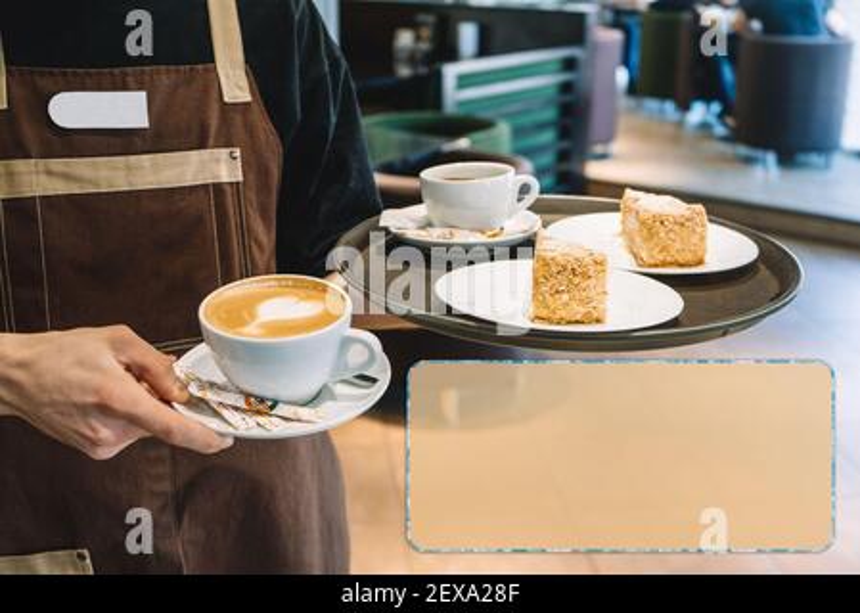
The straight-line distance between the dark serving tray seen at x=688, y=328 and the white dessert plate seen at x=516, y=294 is fifteen centimetres.
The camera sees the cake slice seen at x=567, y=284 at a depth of one hundred twenty-two centimetres.
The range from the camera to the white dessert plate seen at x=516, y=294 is one hundred twenty-six centimetres.
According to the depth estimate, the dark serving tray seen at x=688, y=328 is one hundred nineteen centimetres from the camera.
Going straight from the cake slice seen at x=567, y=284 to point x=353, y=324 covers eighteen centimetres.
